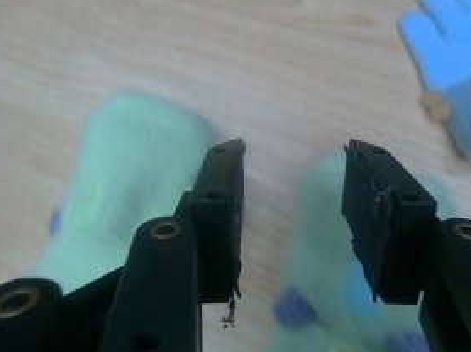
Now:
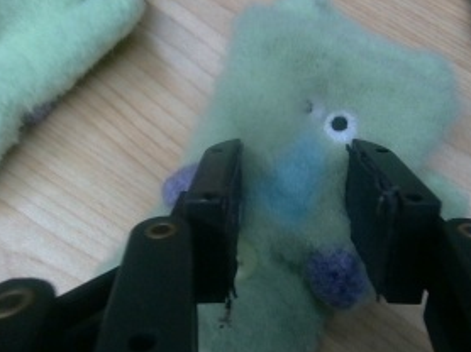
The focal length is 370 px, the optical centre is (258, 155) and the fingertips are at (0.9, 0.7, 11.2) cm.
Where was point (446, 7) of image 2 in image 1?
[430, 134]
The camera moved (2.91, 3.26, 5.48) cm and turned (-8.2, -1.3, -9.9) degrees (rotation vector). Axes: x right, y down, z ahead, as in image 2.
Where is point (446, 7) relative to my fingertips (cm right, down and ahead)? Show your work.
In image 1: (430, 134)
Lens distortion: small
Corrected for the turn = (430, 134) rotated by (8.2, 1.3, 9.9) degrees = (448, 111)
Disparity in y = 111 − 7 = 104 px
Pixels from centre = 111 − 155 = -44 px
Depth = (focal length × move down − pixels from centre × move ahead) / disparity = (370 × 3.26 − (-44) × 5.48) / 104 = (1206.2 − (-241.12)) / 104 = 1447.32 / 104 = 13.9 cm
Right of the camera = (x − centre x) × depth / focal length = (446 − 258) × 13.9 / 370 = 7.1 cm
Down from the camera = (y − centre y) × depth / focal length = (7 − 155) × 13.9 / 370 = -5.6 cm
From the fingertips = (right, down, depth) − fingertips = (7.1, -5.6, 13.9) − (0.9, 0.7, 11.2) = (6.2, -6.3, 2.7) cm
Is that point where the fingertips would close? no
